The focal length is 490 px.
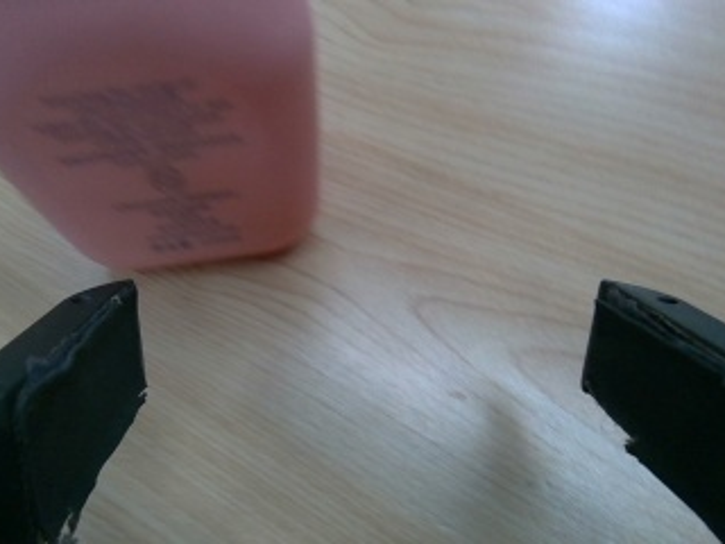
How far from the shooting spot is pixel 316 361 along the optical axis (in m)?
0.128

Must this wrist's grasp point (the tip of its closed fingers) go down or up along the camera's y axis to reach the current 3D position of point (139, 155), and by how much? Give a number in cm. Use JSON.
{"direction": "up", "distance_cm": 2.9}

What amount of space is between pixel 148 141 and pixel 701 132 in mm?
170

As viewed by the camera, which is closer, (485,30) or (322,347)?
(322,347)

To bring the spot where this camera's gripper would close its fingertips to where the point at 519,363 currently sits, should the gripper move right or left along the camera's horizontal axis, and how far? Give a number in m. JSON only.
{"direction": "right", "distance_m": 0.041}

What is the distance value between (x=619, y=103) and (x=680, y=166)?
0.097ft

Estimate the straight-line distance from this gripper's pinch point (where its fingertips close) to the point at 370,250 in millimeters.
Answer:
33

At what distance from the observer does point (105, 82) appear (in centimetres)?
7.7

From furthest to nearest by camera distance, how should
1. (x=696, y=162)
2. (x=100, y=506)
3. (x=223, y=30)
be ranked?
(x=696, y=162), (x=100, y=506), (x=223, y=30)

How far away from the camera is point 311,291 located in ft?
0.449

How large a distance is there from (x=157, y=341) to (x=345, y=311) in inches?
2.02

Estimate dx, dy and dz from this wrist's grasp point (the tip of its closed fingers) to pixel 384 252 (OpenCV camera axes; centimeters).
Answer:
(0.7, -1.2, 3.0)

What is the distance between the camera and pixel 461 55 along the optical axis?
0.182 m

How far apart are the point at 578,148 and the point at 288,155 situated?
0.105 metres

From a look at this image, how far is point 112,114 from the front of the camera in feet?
0.269

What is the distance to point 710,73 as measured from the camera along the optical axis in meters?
0.181

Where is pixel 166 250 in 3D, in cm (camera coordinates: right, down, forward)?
(-5.0, -0.5, 12.1)

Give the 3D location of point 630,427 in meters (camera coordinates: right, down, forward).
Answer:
(0.043, 0.025, 0.084)

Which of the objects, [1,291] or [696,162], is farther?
[696,162]

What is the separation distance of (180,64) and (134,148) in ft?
0.070

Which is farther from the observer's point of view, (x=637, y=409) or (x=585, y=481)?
(x=585, y=481)

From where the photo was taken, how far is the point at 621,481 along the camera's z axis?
11.8 centimetres

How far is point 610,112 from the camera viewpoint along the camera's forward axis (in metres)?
0.171

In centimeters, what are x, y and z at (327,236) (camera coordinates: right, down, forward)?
(-1.1, -1.0, 14.5)

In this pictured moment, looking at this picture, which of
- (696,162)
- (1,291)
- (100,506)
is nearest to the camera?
(100,506)

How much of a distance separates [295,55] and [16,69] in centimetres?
4.5

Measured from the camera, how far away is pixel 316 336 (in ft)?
0.429
